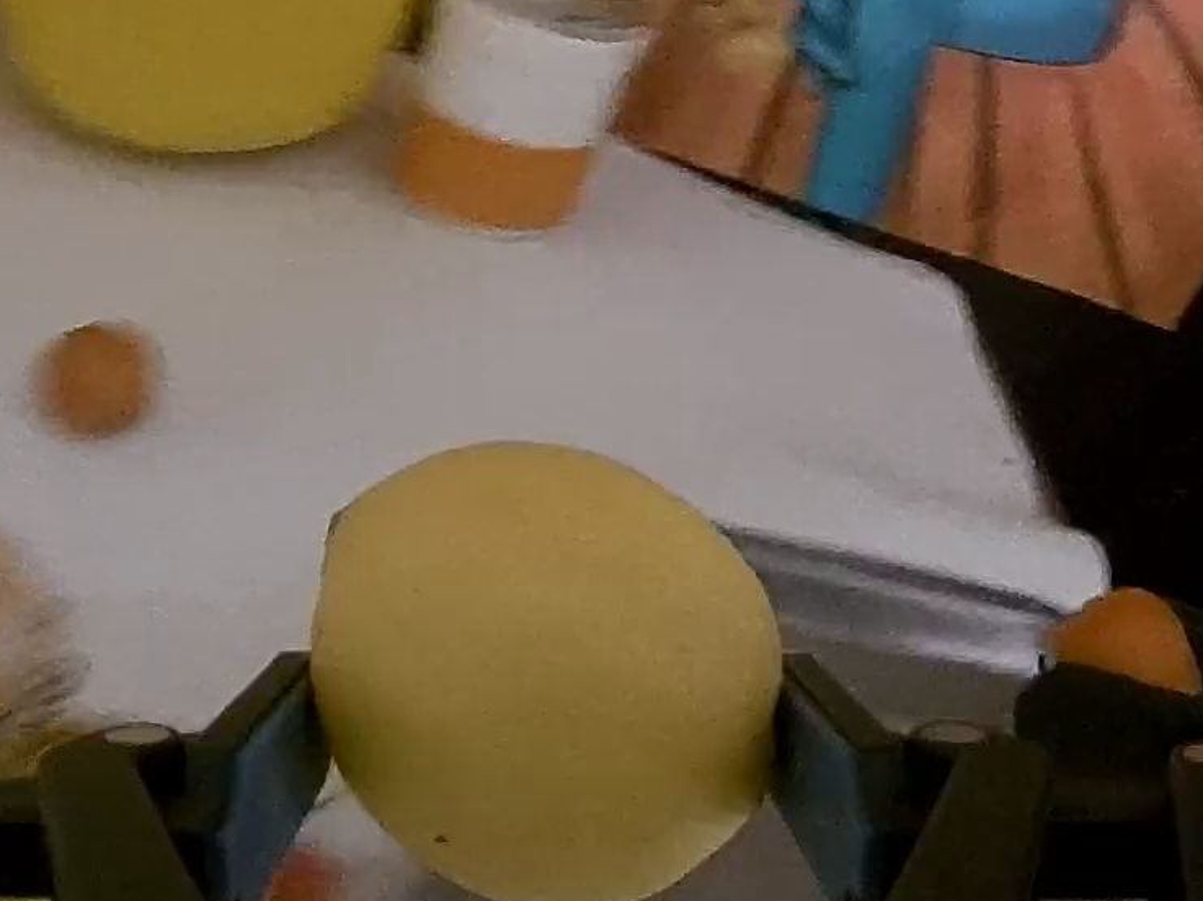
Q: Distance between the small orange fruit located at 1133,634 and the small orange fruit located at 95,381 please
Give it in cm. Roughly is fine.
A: That's roughly 26 centimetres.
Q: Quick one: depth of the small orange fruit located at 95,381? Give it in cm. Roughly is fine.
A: 32 centimetres or so.
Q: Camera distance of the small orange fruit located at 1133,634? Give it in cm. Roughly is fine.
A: The camera is 18 centimetres from the small orange fruit located at 1133,634.
